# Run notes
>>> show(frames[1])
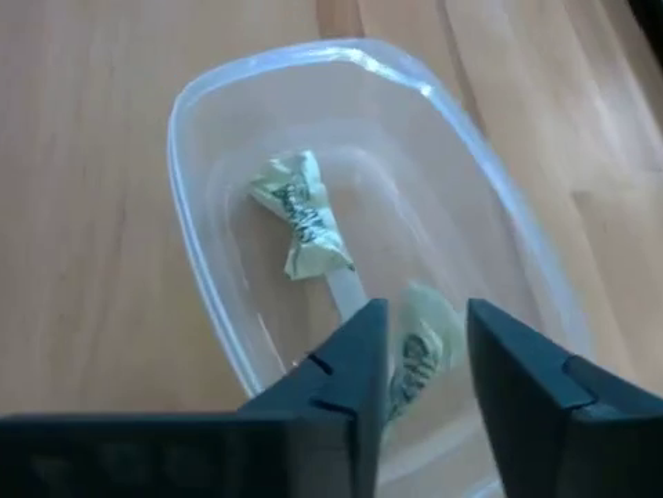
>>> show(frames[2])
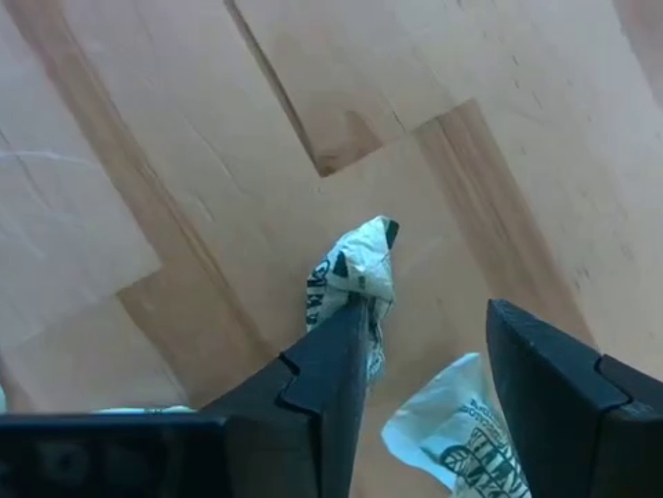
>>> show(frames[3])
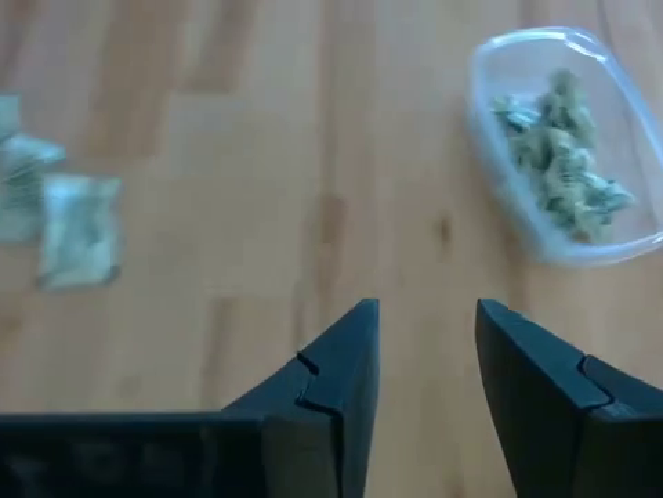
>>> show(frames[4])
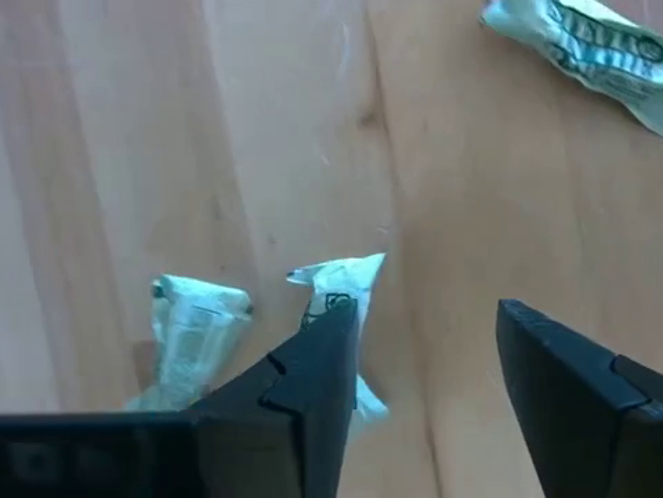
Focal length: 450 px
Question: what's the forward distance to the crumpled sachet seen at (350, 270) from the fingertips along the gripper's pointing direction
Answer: 0.016 meters

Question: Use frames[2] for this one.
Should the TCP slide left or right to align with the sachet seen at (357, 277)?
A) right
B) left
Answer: B

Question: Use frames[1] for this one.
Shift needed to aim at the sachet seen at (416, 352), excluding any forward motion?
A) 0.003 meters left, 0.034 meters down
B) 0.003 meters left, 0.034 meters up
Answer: A

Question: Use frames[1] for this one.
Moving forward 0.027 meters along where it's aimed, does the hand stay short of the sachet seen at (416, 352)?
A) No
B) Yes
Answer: B

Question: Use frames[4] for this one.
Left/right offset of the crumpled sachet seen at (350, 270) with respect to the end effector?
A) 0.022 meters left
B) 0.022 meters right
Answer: A

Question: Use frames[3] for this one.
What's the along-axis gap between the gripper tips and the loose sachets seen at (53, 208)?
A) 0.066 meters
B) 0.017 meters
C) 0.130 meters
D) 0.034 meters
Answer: C

